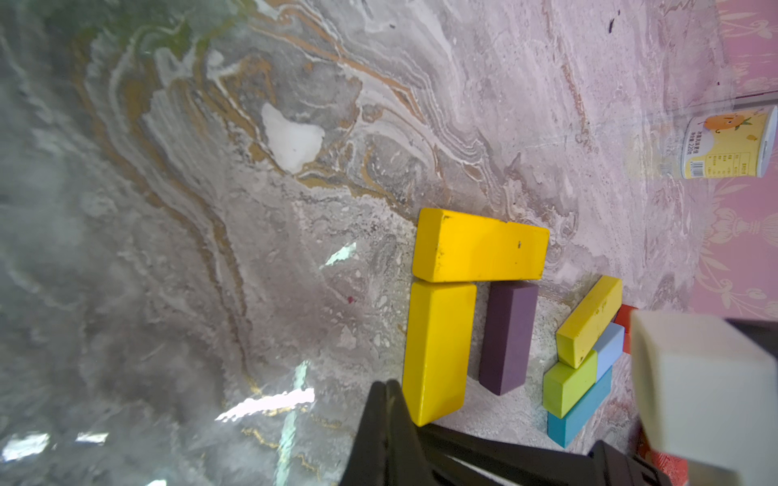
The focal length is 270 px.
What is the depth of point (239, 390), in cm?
9.4
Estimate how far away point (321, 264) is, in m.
0.104
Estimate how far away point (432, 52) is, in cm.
11.9
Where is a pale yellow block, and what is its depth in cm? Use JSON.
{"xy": [589, 325], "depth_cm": 22.0}
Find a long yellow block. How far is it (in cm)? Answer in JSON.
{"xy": [479, 246], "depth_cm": 13.0}
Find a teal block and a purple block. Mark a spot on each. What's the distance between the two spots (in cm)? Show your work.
Teal block: at (581, 410), depth ≈ 23.2 cm
Purple block: at (507, 336), depth ≈ 15.5 cm
Difference in the image plane ≈ 13.0 cm
Depth difference = 23.2 − 15.5 = 7.7 cm
Total distance = √(difference in the image plane² + depth difference²) = √(13.0² + 7.7²) = 15.1 cm
